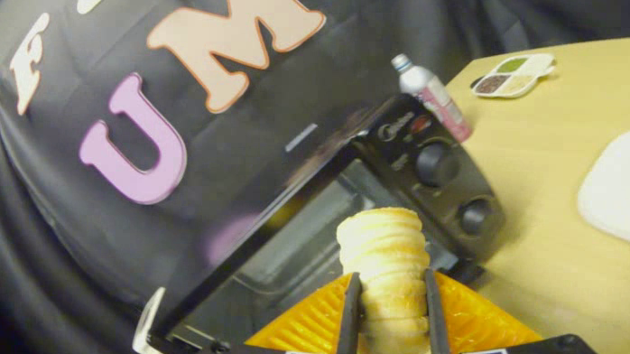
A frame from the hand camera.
[INFO] 3D dist the spot at (x=554, y=280) to the spot at (x=482, y=279): 0.08 metres
[INFO] which farther the spot at (x=278, y=107) or the spot at (x=554, y=280): the spot at (x=278, y=107)
[INFO] the spot at (x=482, y=279) depth (from camera): 0.24 metres
